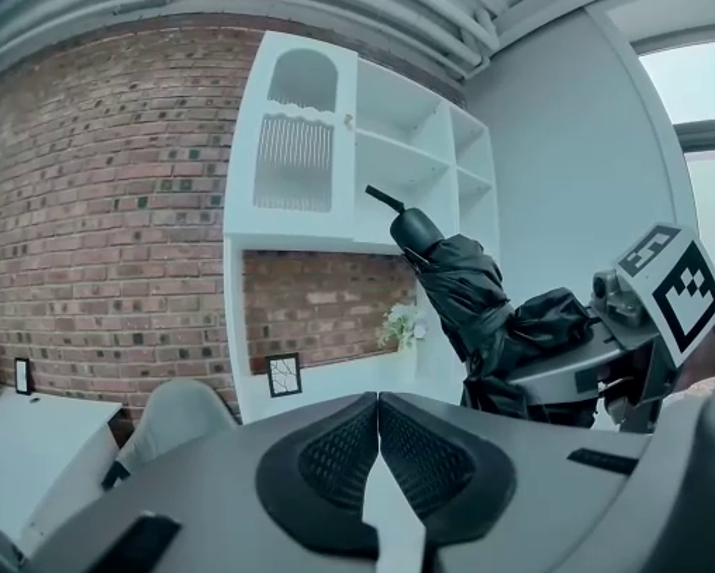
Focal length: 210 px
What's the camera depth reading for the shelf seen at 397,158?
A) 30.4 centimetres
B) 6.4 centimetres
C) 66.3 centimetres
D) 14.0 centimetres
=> C
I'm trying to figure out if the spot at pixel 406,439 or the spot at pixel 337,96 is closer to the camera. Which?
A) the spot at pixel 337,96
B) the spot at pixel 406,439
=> B
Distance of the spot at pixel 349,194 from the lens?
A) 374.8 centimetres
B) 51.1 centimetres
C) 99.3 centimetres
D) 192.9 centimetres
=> B
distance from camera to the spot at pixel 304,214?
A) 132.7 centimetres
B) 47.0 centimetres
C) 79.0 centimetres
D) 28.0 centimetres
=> B
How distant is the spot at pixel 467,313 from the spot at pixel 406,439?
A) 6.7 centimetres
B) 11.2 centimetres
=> B
